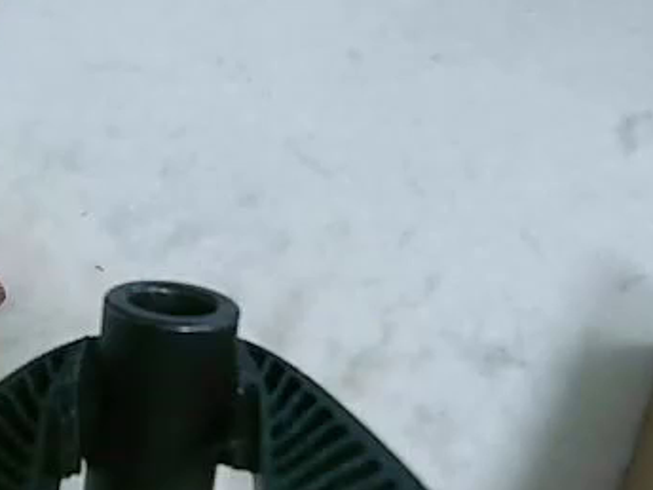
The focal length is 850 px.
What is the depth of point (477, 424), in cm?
23.8
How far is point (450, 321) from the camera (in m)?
0.258
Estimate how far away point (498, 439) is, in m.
0.237
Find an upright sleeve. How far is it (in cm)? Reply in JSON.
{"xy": [156, 445], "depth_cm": 12.1}
